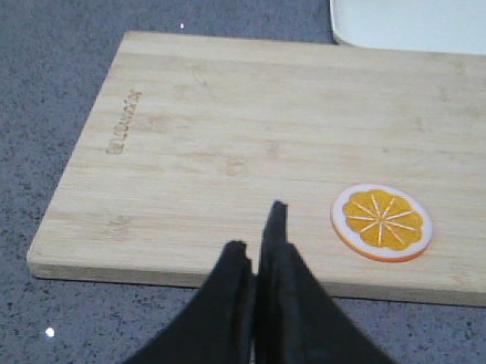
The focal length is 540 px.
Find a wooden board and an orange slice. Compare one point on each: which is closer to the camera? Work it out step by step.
Wooden board: at (206, 130), depth: about 37.5 cm
Orange slice: at (381, 221), depth: about 31.5 cm
Compare the depths: 31.5 < 37.5
Closer: orange slice
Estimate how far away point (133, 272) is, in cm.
29.1
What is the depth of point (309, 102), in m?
0.406
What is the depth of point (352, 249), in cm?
30.2
